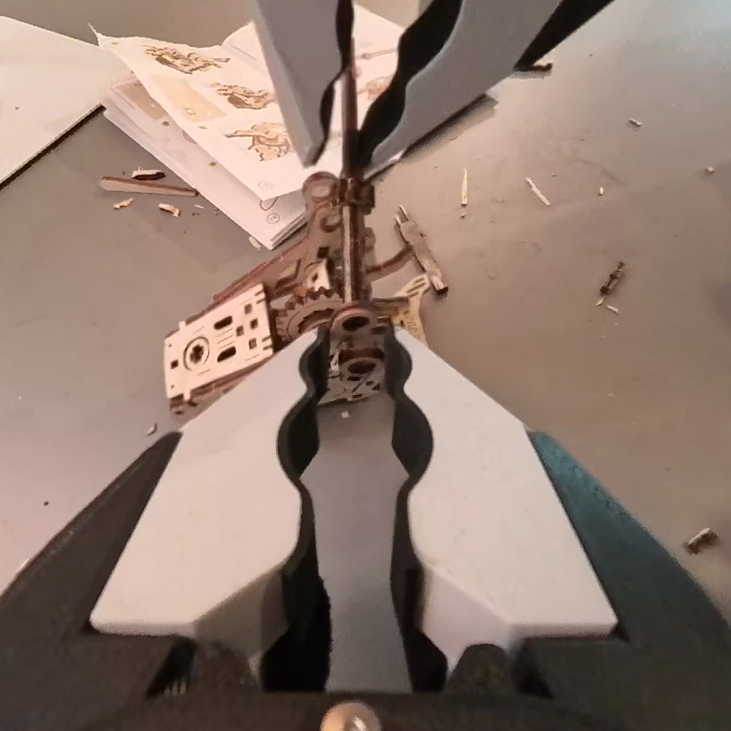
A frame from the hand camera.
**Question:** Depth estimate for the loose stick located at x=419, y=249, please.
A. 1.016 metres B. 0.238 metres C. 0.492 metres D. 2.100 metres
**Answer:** B.

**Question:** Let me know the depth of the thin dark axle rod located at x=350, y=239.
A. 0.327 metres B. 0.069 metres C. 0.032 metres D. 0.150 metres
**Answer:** D.

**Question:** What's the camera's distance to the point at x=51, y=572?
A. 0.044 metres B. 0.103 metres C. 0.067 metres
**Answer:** C.

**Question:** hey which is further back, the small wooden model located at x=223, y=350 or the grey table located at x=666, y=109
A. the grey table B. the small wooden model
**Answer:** A.

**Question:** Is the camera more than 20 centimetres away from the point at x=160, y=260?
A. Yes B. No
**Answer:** A.

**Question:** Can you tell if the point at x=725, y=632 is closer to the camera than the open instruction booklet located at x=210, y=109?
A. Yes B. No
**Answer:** A.

